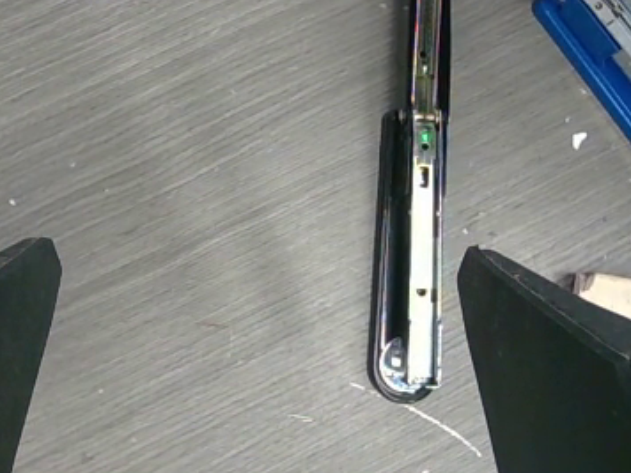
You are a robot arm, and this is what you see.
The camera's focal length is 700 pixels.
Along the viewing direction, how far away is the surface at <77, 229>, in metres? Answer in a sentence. The estimated depth of the surface at <77, 229> from the camera is 0.35 m.
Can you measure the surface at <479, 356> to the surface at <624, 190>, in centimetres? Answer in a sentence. The vector from the surface at <479, 356> to the surface at <624, 190> has a length of 30 cm.
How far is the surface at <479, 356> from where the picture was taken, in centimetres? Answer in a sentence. Measured from the camera, the surface at <479, 356> is 14 cm away.
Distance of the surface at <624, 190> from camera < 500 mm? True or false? true
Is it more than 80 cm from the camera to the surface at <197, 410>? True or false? false
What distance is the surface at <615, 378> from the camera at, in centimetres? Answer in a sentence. The distance from the camera to the surface at <615, 378> is 9 cm.
